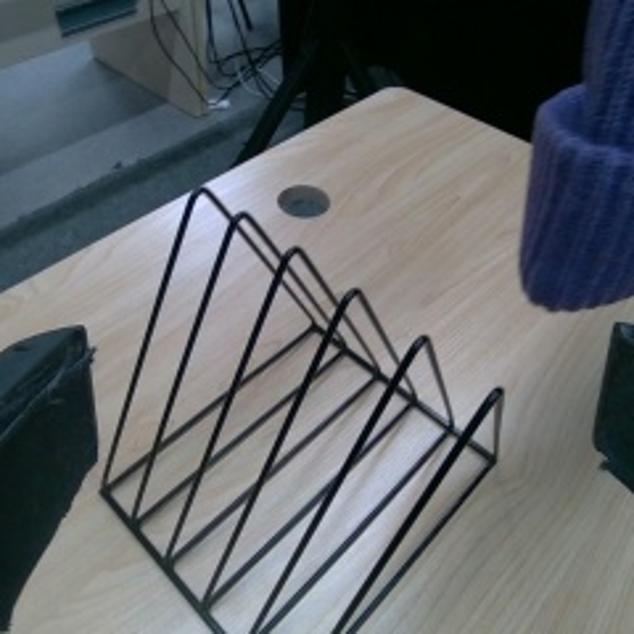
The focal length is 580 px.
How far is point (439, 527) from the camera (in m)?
0.336
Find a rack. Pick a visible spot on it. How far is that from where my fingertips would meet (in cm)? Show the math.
Where the fingertips would meet: pixel (332, 355), depth: about 11.4 cm
Rack: pixel (291, 482), depth: about 35.5 cm
Ahead = object depth - fingertip depth = 35.5 - 11.4 = 24.1 cm
Right of the fingertips: about -0.4 cm
Down from the fingertips: about 9.5 cm
Total distance = sqrt(ahead^2 + right^2 + down^2) = sqrt(24.1^2 + (-0.4)^2 + 9.5^2) = 25.9 cm
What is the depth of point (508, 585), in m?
0.318
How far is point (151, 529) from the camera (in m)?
0.333
